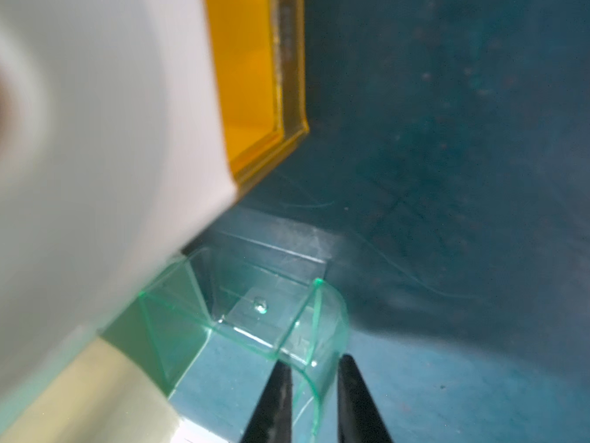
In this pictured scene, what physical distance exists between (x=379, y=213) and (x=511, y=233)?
0.031 m

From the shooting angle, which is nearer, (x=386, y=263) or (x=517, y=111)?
(x=517, y=111)

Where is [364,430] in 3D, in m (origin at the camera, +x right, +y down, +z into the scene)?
(0.015, 0.043, 0.066)

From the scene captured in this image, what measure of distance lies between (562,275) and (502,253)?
0.045 ft

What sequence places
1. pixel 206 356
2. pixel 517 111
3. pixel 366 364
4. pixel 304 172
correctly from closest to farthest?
pixel 517 111 < pixel 304 172 < pixel 366 364 < pixel 206 356

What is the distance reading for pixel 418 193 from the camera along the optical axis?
7.4cm

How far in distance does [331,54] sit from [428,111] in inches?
0.99

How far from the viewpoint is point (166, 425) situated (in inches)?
3.90

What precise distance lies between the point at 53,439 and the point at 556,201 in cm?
12.0

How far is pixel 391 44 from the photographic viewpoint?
6.1 centimetres

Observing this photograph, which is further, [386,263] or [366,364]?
[366,364]

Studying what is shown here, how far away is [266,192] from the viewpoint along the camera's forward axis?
0.093m

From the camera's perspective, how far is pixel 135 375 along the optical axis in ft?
0.270

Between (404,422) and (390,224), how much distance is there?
87mm

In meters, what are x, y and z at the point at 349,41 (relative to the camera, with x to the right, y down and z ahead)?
(0.012, -0.037, 0.063)

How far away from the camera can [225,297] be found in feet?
0.420

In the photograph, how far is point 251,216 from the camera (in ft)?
0.329

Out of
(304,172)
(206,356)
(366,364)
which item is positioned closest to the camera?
(304,172)

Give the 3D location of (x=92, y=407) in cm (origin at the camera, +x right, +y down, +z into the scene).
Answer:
(-4.8, 4.1, 7.4)

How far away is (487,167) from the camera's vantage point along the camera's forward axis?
65 millimetres

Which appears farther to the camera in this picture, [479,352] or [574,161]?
[479,352]

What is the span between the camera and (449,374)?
99 millimetres
